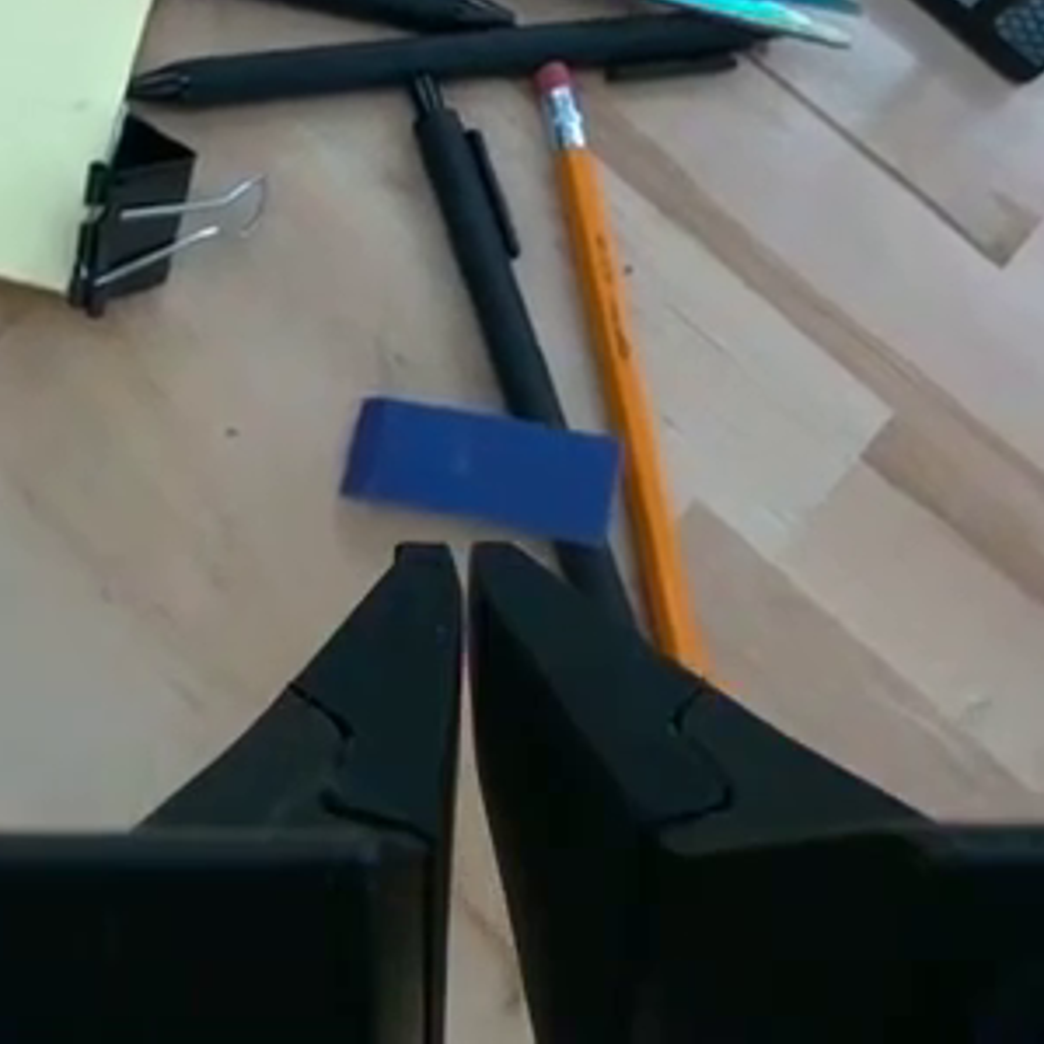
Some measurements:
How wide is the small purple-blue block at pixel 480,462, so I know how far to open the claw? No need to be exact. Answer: 2 cm
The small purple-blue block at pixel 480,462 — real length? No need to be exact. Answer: 5 cm
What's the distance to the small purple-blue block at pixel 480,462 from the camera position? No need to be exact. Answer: 21 cm
